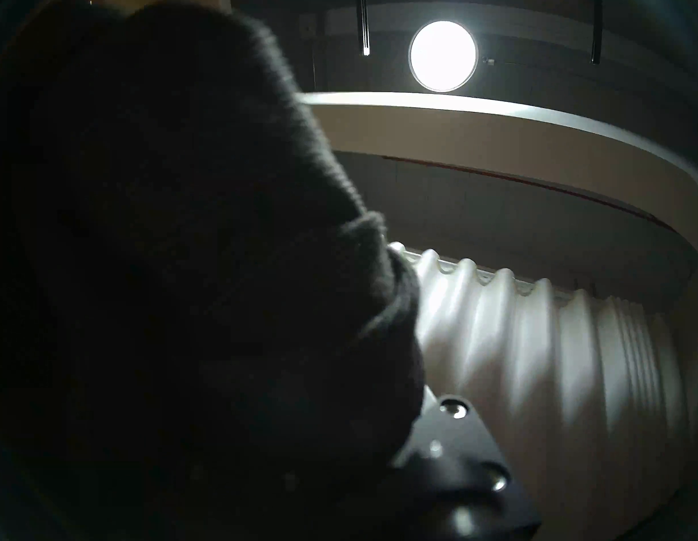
- Depth estimate for the surface at (429,296), please.
- Along the camera's viewing axis, the surface at (429,296) is 149.9 centimetres out.
- Distance, the surface at (512,370) to the surface at (453,301)?
- distance from the surface at (512,370) to the surface at (453,301) is roughly 43.8 centimetres
- What's the distance from my viewpoint to the surface at (547,348)?
- Looking through the camera, the surface at (547,348) is about 116.8 centimetres away.
- Along the viewing direction, how far away is the surface at (395,128)?
- The depth of the surface at (395,128) is 110.2 centimetres.
- Depth estimate for the surface at (453,301), please.
- The surface at (453,301) appears at a camera distance of 144.6 centimetres.
- So how far away from us is the surface at (349,107) in this picture?
- The distance from the camera to the surface at (349,107) comes out to 113.4 centimetres.
